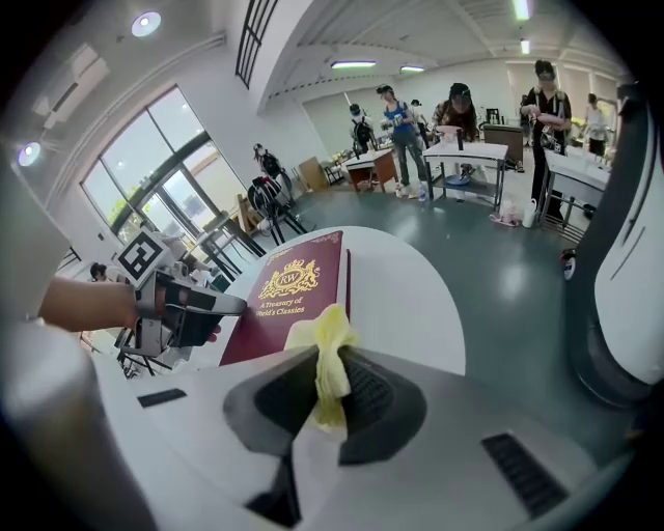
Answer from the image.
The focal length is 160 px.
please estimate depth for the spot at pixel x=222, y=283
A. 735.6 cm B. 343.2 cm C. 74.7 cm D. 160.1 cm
D.
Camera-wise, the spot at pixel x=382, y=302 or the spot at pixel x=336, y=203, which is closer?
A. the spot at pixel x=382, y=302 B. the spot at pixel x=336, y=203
A.
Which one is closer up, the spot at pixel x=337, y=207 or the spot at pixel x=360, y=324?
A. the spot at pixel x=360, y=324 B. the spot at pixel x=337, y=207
A.
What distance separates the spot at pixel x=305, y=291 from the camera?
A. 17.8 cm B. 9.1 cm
A.
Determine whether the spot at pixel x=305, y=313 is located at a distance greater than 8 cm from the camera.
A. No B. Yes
B.
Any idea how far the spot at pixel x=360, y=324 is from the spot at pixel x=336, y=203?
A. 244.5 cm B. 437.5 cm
A.
